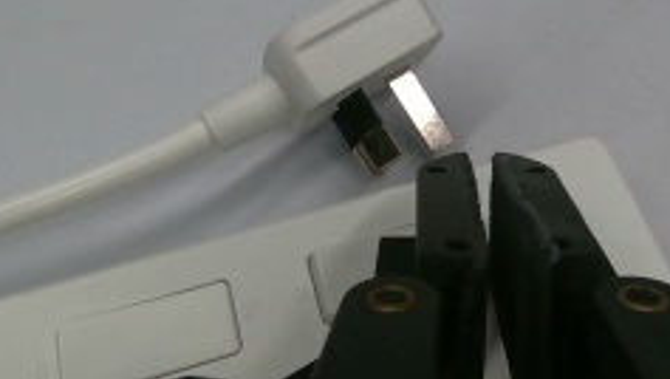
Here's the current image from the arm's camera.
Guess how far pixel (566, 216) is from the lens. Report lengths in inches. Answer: approx. 3.1 in
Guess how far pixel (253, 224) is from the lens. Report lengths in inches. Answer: approx. 5.7 in
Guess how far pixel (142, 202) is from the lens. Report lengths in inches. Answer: approx. 5.9 in
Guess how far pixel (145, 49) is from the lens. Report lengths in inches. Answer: approx. 6.8 in
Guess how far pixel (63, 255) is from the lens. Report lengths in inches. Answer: approx. 5.8 in
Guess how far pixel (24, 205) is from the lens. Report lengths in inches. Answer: approx. 5.2 in
